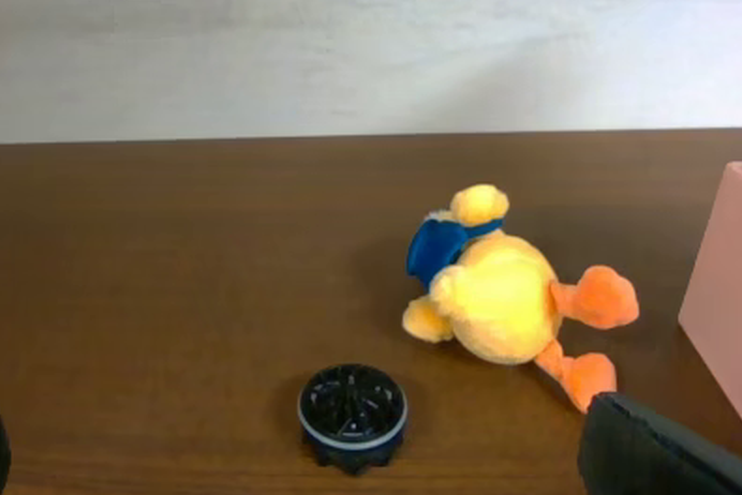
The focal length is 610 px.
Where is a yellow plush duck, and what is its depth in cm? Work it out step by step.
Pixel: (497, 302)
Endpoints: (412, 243), (602, 327)
Size in pixels = √((602 − 412)² + (327 − 243)²) = 208 px
Physical size ≈ 10.9 cm
Distance = focal length × physical size / size in pixels = 610 × 10.9 / 208 = 32.0 cm
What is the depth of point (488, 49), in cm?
56.7
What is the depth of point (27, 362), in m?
0.36
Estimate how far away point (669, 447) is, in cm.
7.4
